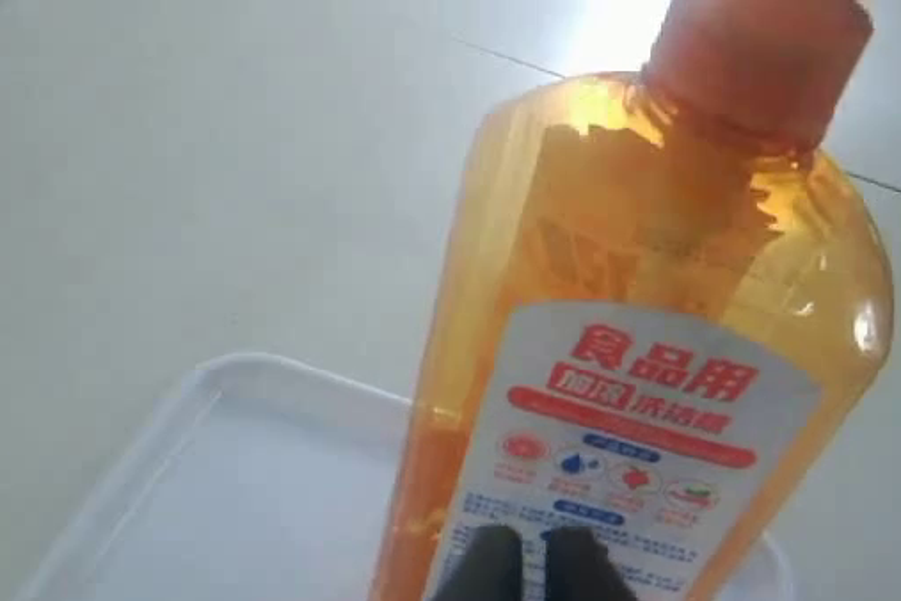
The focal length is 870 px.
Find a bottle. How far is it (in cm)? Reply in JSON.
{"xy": [663, 315], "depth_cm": 15.3}
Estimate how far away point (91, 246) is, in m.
0.392
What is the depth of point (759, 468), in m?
0.177
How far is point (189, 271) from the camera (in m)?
0.393
